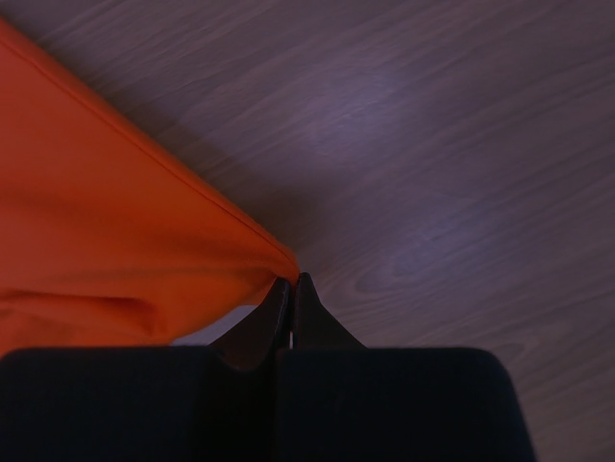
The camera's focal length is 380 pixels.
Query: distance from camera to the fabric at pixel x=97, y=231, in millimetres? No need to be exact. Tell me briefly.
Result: Roughly 192 millimetres.
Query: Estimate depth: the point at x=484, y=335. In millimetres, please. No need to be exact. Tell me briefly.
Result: The camera is 218 millimetres from the point at x=484, y=335.
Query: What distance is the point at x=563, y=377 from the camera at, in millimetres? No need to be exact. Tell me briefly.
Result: Somewhere near 221 millimetres.
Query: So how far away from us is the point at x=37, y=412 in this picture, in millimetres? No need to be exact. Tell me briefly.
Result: Looks like 31 millimetres.
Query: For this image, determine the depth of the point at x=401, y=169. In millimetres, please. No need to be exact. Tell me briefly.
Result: About 204 millimetres from the camera.
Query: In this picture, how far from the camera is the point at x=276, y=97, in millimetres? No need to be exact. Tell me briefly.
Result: Approximately 200 millimetres.
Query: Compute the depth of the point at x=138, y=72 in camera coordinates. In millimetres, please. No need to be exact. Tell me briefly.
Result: It's roughly 199 millimetres from the lens.
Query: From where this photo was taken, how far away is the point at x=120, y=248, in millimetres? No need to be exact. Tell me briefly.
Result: Close to 191 millimetres.
